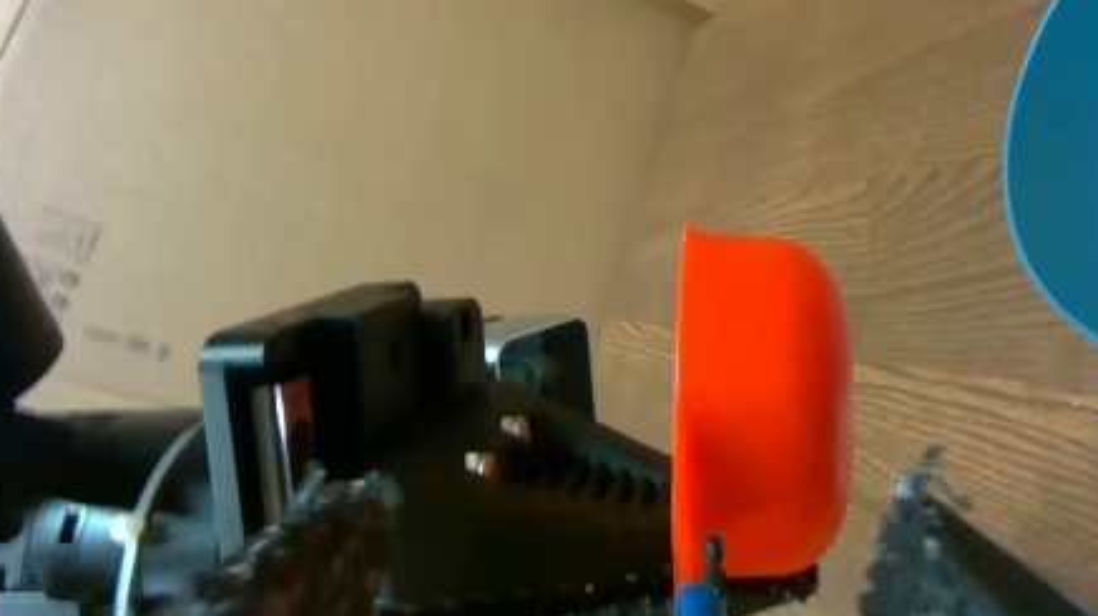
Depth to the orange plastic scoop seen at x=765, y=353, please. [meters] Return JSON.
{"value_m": 0.122}
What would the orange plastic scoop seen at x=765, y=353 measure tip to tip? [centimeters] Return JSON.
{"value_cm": 5.2}
